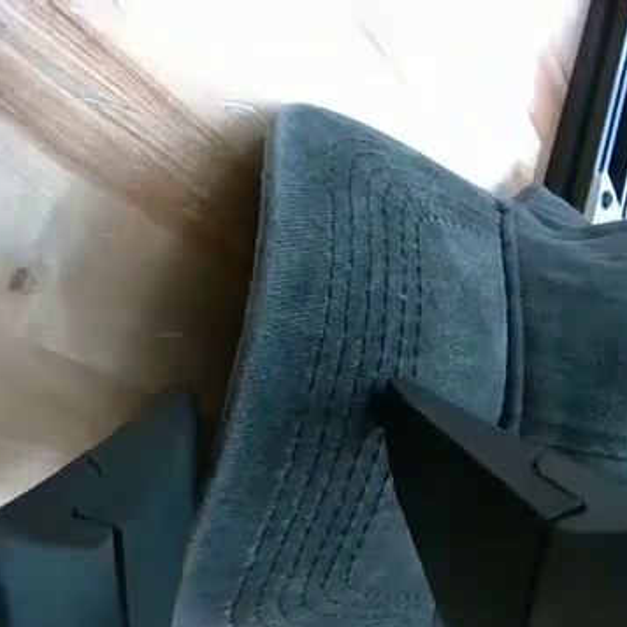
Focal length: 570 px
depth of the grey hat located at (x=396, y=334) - 11.1 centimetres.
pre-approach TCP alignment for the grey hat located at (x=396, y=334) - Right: 1.8 centimetres, then up: 1.3 centimetres.
